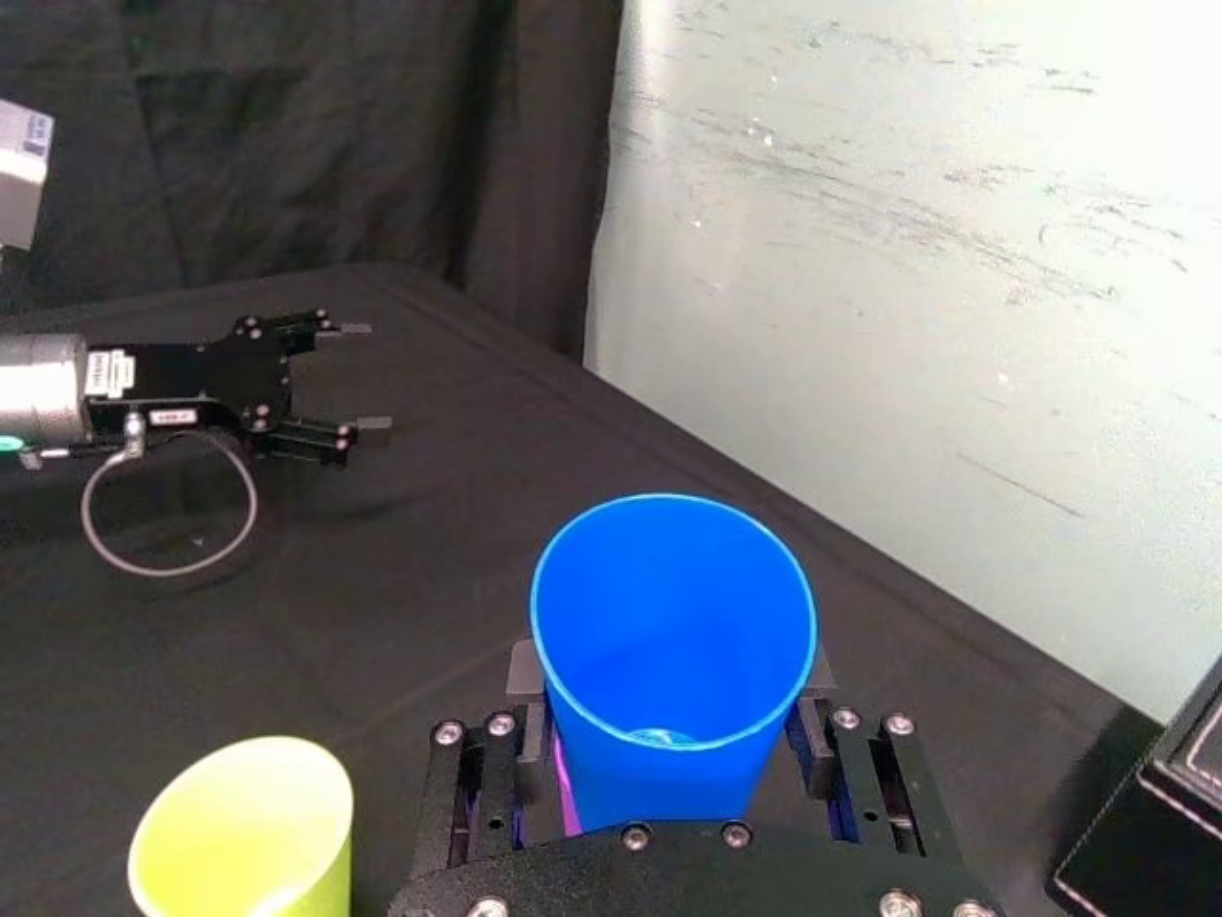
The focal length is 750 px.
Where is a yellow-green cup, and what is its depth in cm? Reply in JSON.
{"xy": [245, 849], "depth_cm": 26.8}
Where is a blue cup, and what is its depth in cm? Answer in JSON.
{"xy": [669, 652], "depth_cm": 20.0}
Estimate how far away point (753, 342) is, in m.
0.893
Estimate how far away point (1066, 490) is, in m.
0.660
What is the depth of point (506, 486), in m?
0.541
